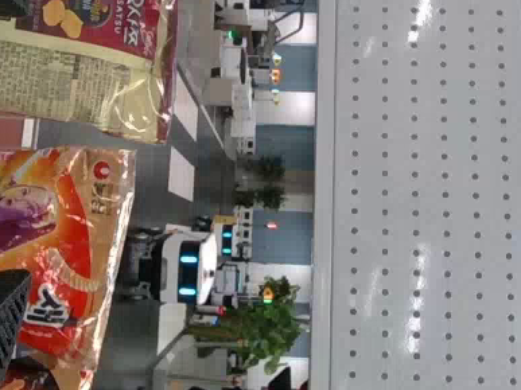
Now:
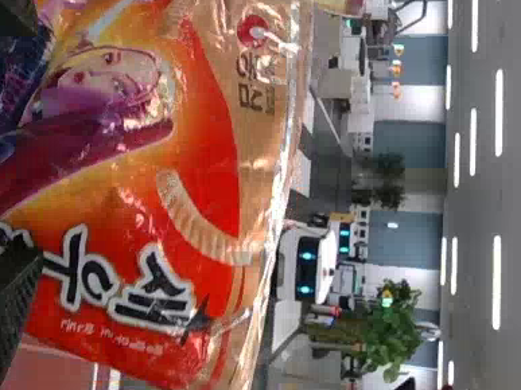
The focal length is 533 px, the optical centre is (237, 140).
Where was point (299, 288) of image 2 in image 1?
[181, 291]
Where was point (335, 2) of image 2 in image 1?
[149, 139]
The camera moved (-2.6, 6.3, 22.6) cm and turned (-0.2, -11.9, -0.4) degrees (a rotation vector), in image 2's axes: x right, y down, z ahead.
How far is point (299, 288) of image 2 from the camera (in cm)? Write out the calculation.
Match in image 1: (181, 291)
Lens distortion: small
Corrected for the turn = (181, 291) rotated by (0.2, 11.9, 0.4) degrees = (291, 289)
Parallax in x = 291 - 299 = -8 px, too small to triangulate
Estimated depth: about 417.7 cm
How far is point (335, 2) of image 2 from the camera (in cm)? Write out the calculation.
Match in image 1: (149, 139)
Lens distortion: small
Corrected for the turn = (149, 139) rotated by (0.2, 11.9, 0.4) degrees = (261, 137)
Parallax in y = 137 - 2 = 135 px
Pixels from centre = 137 - 140 = -3 px
Depth = (focal length * move down - pixels from centre * move ahead) / parallax = (533 * 6.3 - (-3) * 22.6) / 135 = (3357.9 - (-67.8)) / 135 = 3425.7 / 135 = 25.4 cm
